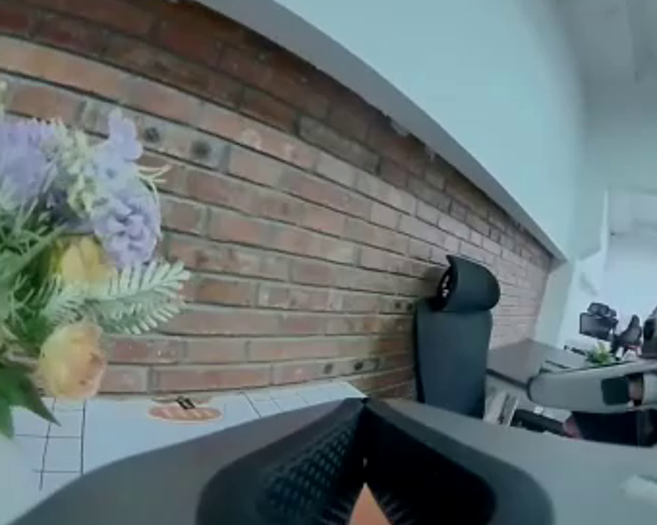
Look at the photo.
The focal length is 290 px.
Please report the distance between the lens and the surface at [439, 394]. That's 0.758 m.
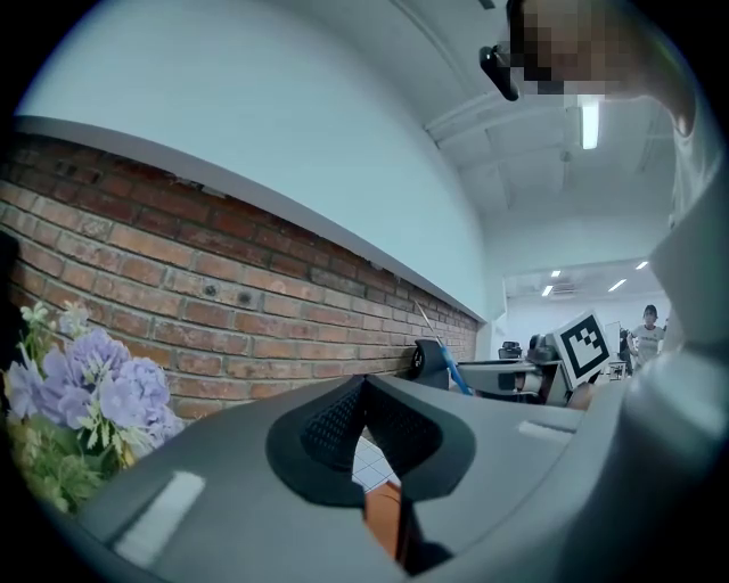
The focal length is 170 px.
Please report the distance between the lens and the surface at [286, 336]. That's 0.445 m.
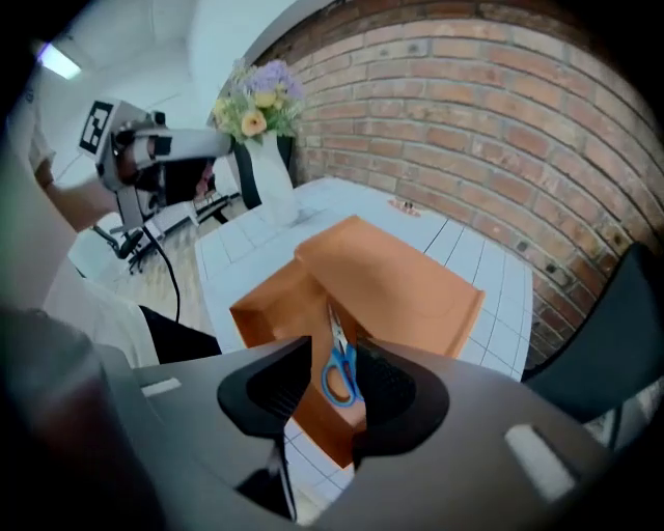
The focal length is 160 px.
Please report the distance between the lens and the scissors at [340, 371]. That's 0.179 m.
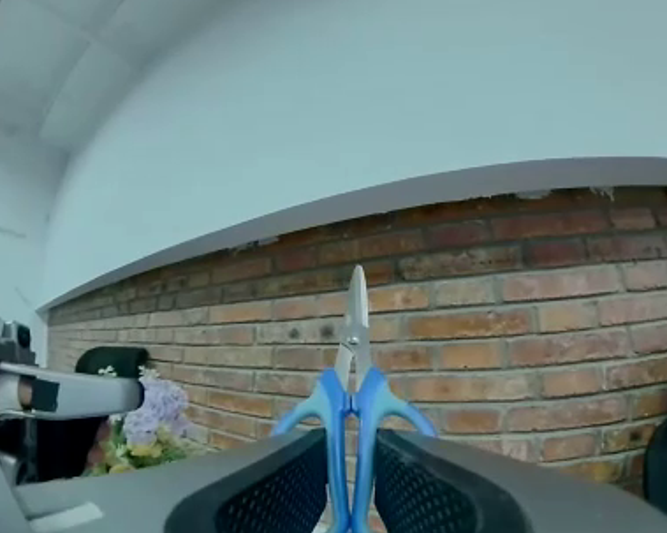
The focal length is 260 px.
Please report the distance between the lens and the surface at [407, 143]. That's 0.426 m.
